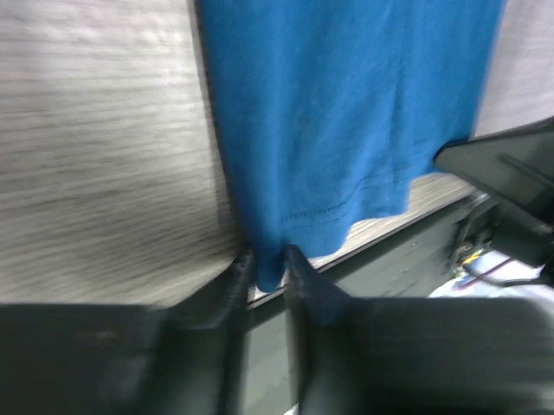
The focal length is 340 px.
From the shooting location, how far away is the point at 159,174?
0.106 meters

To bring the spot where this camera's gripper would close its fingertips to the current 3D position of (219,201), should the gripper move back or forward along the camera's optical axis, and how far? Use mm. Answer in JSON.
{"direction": "back", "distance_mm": 22}

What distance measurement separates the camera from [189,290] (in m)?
0.136

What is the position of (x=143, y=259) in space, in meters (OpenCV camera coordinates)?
(-0.046, 0.017, 0.116)

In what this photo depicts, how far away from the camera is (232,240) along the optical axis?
0.141 m

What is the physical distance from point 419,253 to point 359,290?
8.7cm

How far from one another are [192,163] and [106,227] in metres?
0.033

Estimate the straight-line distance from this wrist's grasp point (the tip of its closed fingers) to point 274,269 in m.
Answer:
0.010

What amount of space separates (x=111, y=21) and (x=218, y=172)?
55mm

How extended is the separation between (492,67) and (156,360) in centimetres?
29.0

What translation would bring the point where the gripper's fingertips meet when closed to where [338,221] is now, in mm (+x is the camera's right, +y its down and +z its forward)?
(33, -12, 17)

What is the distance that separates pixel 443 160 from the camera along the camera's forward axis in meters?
0.222

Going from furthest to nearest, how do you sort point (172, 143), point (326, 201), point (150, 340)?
point (326, 201) > point (172, 143) > point (150, 340)

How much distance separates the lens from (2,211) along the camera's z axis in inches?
3.26

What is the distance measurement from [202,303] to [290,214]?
7.5 cm

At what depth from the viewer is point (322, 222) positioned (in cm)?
16.1

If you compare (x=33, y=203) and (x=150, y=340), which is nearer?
(x=150, y=340)

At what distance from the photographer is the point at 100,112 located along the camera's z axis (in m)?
0.088

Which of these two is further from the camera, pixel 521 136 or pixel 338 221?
pixel 521 136

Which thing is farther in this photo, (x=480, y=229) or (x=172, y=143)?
(x=480, y=229)

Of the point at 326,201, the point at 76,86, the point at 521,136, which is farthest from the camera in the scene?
the point at 521,136

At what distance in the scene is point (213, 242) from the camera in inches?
5.27

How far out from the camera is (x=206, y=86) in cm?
10.4

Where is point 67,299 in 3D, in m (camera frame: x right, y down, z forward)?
(-0.065, 0.028, 0.103)

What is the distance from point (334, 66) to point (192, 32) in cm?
6.0

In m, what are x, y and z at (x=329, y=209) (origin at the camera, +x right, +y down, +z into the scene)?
(0.024, 0.000, 0.160)

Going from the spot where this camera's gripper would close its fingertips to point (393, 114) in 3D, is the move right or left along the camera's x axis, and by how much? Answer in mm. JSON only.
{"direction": "right", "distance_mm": 62}
